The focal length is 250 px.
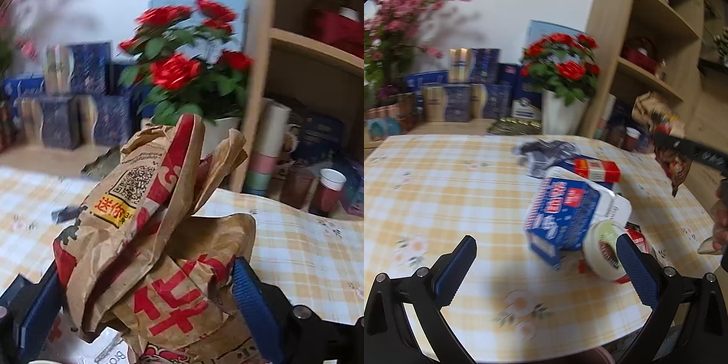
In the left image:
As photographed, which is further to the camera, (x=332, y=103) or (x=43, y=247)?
(x=332, y=103)

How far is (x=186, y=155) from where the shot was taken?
0.105m

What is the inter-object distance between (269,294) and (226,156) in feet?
0.220

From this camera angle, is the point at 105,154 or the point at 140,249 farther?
the point at 105,154

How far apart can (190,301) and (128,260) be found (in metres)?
0.028

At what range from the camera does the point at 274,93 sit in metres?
0.717

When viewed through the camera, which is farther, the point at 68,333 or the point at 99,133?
the point at 99,133

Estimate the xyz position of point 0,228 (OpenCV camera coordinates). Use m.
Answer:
(-0.326, 0.082, 0.369)

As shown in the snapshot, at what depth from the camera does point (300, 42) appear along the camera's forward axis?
357mm

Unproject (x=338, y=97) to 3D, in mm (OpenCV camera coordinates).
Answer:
(513, -277, 677)

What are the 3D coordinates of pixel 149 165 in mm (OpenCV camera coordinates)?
(-14, -7, 112)

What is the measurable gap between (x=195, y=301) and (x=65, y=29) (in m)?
0.987

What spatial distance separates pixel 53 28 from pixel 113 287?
3.306 feet

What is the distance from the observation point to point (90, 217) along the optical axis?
0.322ft

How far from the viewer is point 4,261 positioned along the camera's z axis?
0.312m

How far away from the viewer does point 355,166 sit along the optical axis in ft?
1.974

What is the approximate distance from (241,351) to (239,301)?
0.027 metres

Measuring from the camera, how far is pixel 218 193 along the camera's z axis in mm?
530

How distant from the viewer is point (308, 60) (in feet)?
2.119

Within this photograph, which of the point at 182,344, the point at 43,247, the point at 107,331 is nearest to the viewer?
the point at 182,344

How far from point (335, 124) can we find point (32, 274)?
0.854m

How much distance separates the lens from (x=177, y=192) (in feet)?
0.329

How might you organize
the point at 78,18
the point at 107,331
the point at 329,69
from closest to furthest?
the point at 107,331
the point at 329,69
the point at 78,18
